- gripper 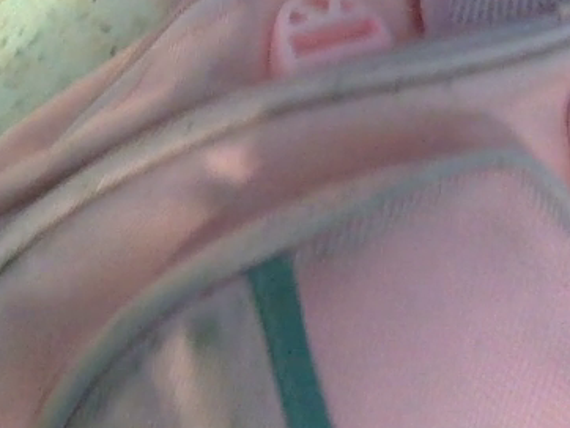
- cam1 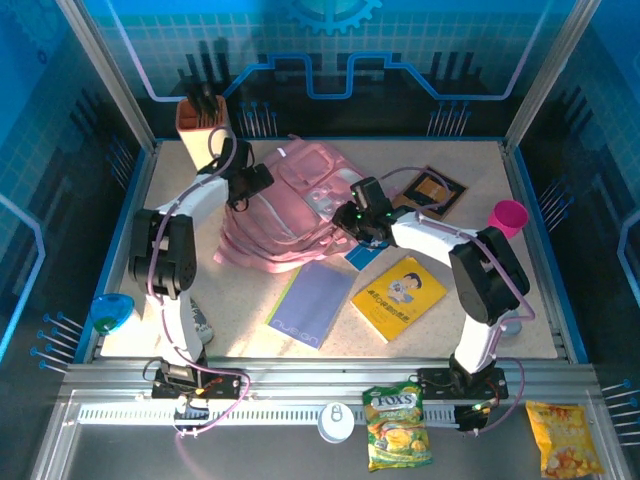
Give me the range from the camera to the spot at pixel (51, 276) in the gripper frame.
Somewhere near 116 mm.
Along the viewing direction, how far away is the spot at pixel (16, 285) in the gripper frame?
Its depth is about 114 mm.
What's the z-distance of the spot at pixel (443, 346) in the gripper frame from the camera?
Around 137 mm.
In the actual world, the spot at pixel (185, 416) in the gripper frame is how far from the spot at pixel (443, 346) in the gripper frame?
I'd say 59 mm.
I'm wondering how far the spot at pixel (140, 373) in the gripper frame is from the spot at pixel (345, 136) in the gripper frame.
That's roughly 65 mm.
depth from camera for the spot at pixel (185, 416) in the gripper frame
Close to 116 mm.
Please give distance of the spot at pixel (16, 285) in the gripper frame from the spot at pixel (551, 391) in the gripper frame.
About 123 mm, straight-line.
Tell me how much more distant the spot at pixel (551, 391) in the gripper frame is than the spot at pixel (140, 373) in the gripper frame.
About 32 mm.
